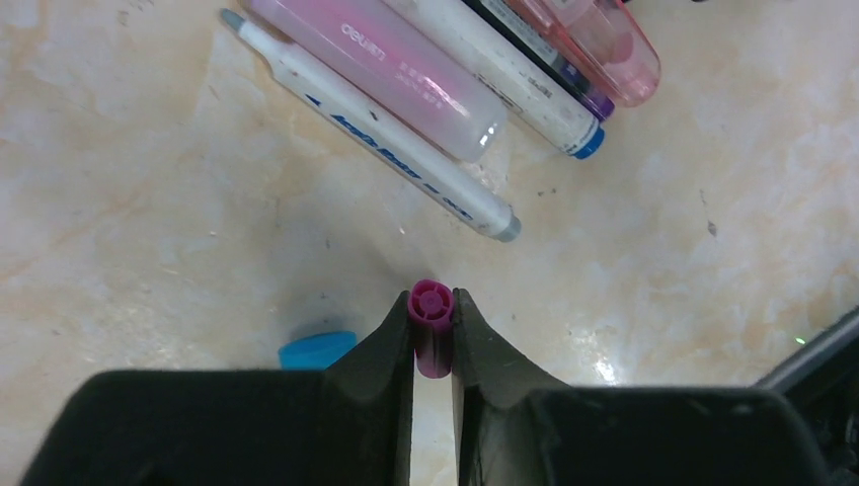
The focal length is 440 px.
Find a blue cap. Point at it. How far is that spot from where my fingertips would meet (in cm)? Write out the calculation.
Where the fingertips would meet: at (436, 300), depth ≈ 14.9 cm
Blue cap: at (595, 142), depth ≈ 14.7 cm
Forward = object depth - fingertip depth = 14.7 - 14.9 = -0.2 cm
Right of the fingertips ≈ 5.3 cm
Down from the fingertips ≈ -5.3 cm
Distance = √(forward² + right² + down²) = √((-0.2)² + 5.3² + (-5.3)²) = 7.5 cm
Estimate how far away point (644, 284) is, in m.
0.180
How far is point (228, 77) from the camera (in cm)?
13.1
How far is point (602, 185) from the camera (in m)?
0.166
